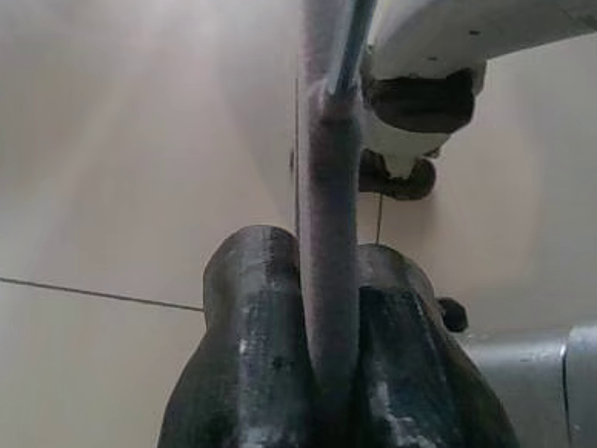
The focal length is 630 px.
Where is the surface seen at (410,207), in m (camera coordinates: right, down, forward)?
(0.152, -0.023, 0.867)

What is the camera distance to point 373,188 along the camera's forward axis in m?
0.860

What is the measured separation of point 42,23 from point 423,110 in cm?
59.5

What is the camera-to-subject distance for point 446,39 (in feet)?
1.371

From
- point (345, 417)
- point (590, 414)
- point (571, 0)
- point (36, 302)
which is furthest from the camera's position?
point (36, 302)

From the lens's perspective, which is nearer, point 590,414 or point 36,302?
point 590,414

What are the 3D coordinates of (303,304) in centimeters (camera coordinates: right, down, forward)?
(0.0, 0.9, 6.9)

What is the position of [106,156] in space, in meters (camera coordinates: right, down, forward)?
(-0.258, -0.090, 0.819)

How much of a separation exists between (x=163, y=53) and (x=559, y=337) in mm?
702

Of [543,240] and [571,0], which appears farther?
[543,240]

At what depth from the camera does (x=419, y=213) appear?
86.7cm

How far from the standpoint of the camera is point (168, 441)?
6.2 centimetres

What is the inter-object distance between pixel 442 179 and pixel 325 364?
839 mm

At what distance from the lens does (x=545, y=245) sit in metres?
0.889

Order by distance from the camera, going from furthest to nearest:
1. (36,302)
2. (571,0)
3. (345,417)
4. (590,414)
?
(36,302), (571,0), (590,414), (345,417)

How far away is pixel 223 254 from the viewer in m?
0.093

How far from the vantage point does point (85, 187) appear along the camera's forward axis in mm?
806

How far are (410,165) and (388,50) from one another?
1.123ft

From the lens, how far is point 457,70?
1.574 ft

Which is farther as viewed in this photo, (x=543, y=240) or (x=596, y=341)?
(x=543, y=240)

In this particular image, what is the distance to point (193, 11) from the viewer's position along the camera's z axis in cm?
86.8

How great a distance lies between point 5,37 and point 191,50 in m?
0.259

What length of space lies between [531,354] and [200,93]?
2.138 ft
